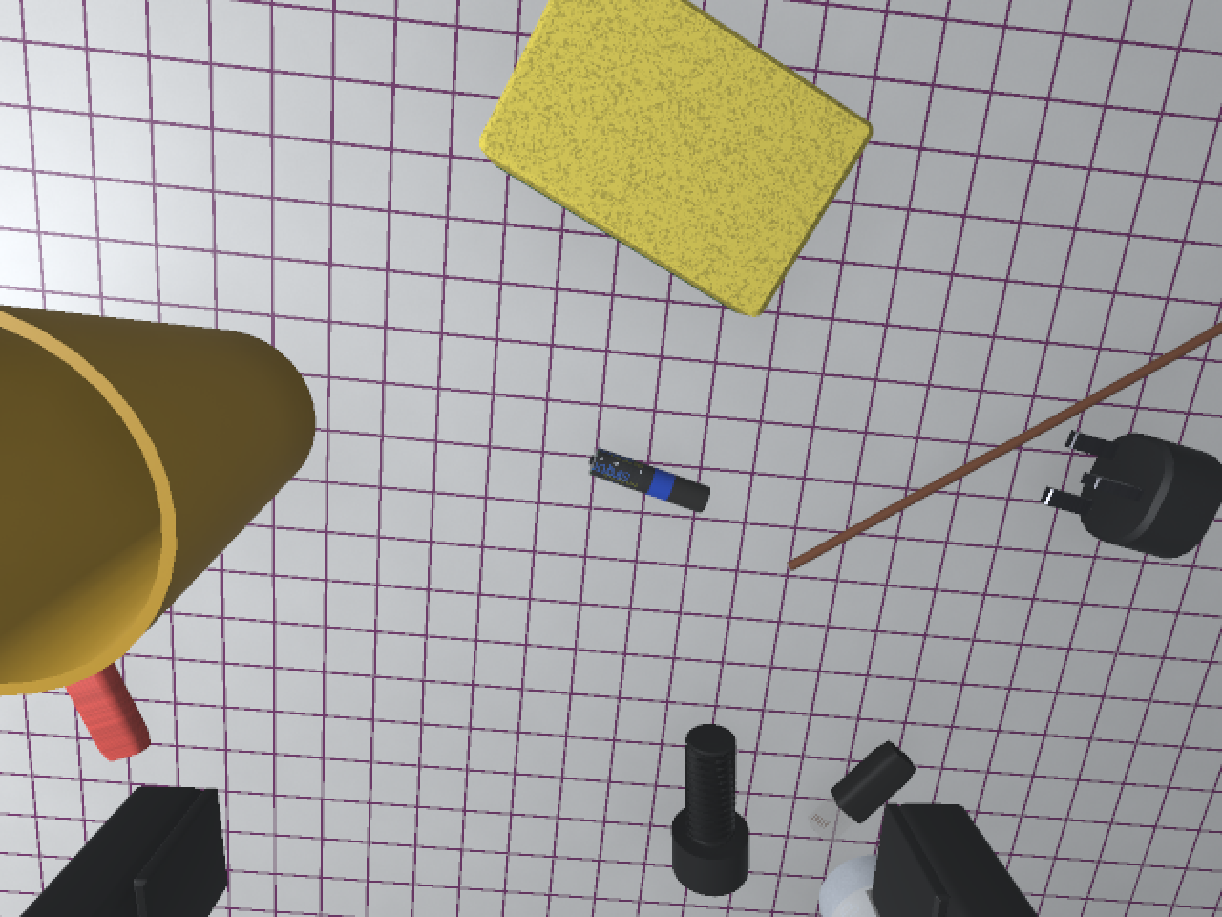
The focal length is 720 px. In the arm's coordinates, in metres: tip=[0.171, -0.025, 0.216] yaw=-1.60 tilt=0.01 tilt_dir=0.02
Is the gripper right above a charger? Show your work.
Charger: at (1148, 493)
Where the gripper would land: (581, 515)
Offset right in the image ≈ 0.189 m
Offset up in the image ≈ 0.024 m
Image right, in the arm's axes = (cos(yaw), sin(yaw)) = (cos(-1.60), sin(-1.60)) = (-0.029, -1.000)
Image up, in the arm's axes = (-sin(yaw), cos(yaw)) = (1.000, -0.029)
Move = offset right × image right + offset up × image up = 0.189 × (-0.029, -1.000) + 0.024 × (1.000, -0.029) = (0.019, -0.190) m
Target = tip + move = (0.171, -0.025) + (0.019, -0.190) = (0.190, -0.215) m
Distance to move = √(0.019² + (-0.190)²) = 0.191 m
Lined up (within 0.02 m)? 0.191 ≥ 0.02, so no
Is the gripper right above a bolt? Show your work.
Bolt: at (711, 816)
Where the gripper would land: (581, 515)
Offset right in the image ≈ 0.053 m
Offset up in the image ≈ -0.112 m
Image right, in the arm's axes = (cos(yaw), sin(yaw)) = (cos(-1.60), sin(-1.60)) = (-0.029, -1.000)
Image up, in the arm's axes = (-sin(yaw), cos(yaw)) = (1.000, -0.029)
Move = offset right × image right + offset up × image up = 0.053 × (-0.029, -1.000) + (-0.112) × (1.000, -0.029) = (-0.114, -0.050) m
Target = tip + move = (0.171, -0.025) + (-0.114, -0.050) = (0.057, -0.075) m
Distance to move = √((-0.114)² + (-0.050)²) = 0.124 m
Lined up (within 0.02 m)? 0.124 ≥ 0.02, so no
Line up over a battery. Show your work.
Battery: at (650, 480)
Where the gripper would land: (581, 515)
Offset right in the image ≈ 0.024 m
Offset up in the image ≈ 0.018 m
Image right, in the arm's axes = (cos(yaw), sin(yaw)) = (cos(-1.60), sin(-1.60)) = (-0.029, -1.000)
Image up, in the arm's axes = (-sin(yaw), cos(yaw)) = (1.000, -0.029)
Move = offset right × image right + offset up × image up = 0.024 × (-0.029, -1.000) + 0.018 × (1.000, -0.029) = (0.017, -0.025) m
Target = tip + move = (0.171, -0.025) + (0.017, -0.025) = (0.188, -0.050) m
Distance to move = √(0.017² + (-0.025)²) = 0.030 m
Already lined up (within 0.02 m)? 0.030 ≥ 0.02, so no
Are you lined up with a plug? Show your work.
Plug: at (862, 791)
Where the gripper would land: (581, 515)
Offset right in the image ≈ 0.116 m
Offset up in the image ≈ -0.109 m
Image right, in the arm's axes = (cos(yaw), sin(yaw)) = (cos(-1.60), sin(-1.60)) = (-0.029, -1.000)
Image up, in the arm's axes = (-sin(yaw), cos(yaw)) = (1.000, -0.029)
Move = offset right × image right + offset up × image up = 0.116 × (-0.029, -1.000) + (-0.109) × (1.000, -0.029) = (-0.112, -0.113) m
Target = tip + move = (0.171, -0.025) + (-0.112, -0.113) = (0.059, -0.138) m
Distance to move = √((-0.112)² + (-0.113)²) = 0.159 m
Lined up (within 0.02 m)? 0.159 ≥ 0.02, so no
